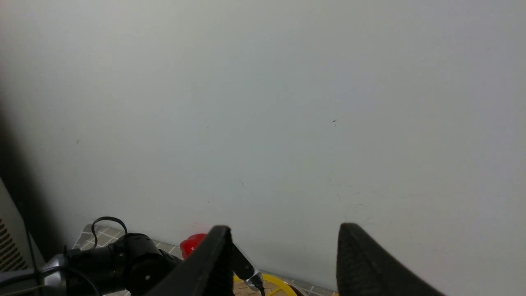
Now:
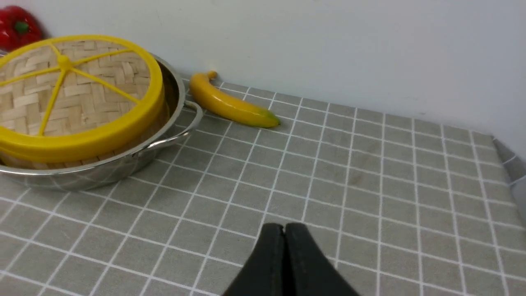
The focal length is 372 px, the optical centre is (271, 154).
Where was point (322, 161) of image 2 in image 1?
out of view
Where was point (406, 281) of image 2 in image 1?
out of view
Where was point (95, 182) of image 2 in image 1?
out of view
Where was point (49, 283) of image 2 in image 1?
out of view
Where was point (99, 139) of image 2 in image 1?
out of view
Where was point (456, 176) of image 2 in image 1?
out of view
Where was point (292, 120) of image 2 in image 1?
out of view
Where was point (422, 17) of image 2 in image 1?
out of view
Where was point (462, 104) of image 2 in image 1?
out of view
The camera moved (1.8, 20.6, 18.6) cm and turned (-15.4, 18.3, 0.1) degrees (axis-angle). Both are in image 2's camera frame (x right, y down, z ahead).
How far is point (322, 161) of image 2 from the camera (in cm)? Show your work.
Same point in image 1: out of view, so can't triangulate
Depth by eye ≈ 53.1 cm
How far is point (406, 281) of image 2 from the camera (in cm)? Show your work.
Same point in image 1: out of view, so can't triangulate
Depth by eye ≈ 40.4 cm
